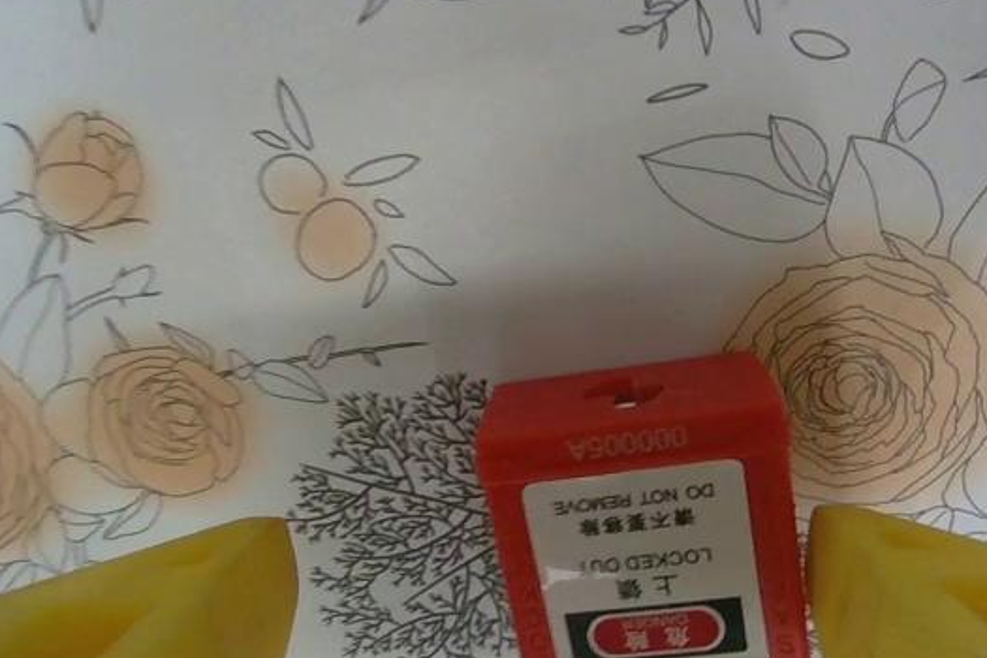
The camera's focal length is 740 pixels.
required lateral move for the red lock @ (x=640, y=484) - Right
